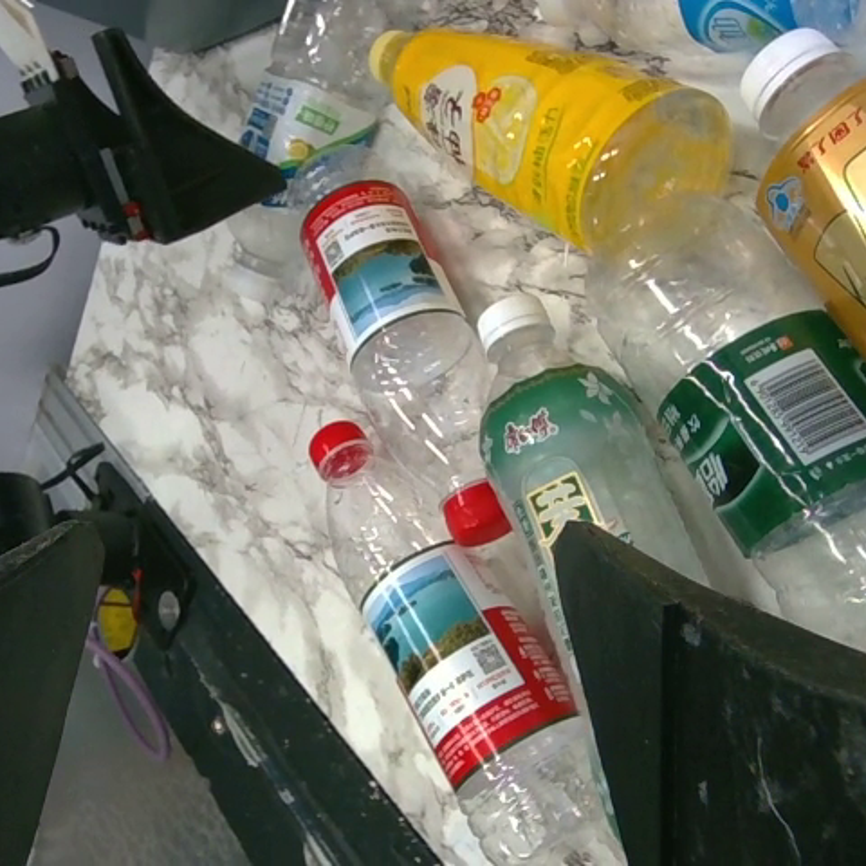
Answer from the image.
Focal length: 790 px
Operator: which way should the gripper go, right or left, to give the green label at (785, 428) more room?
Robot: Left.
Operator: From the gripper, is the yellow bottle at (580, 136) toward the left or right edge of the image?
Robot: Right.
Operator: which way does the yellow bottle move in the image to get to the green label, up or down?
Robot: Down.
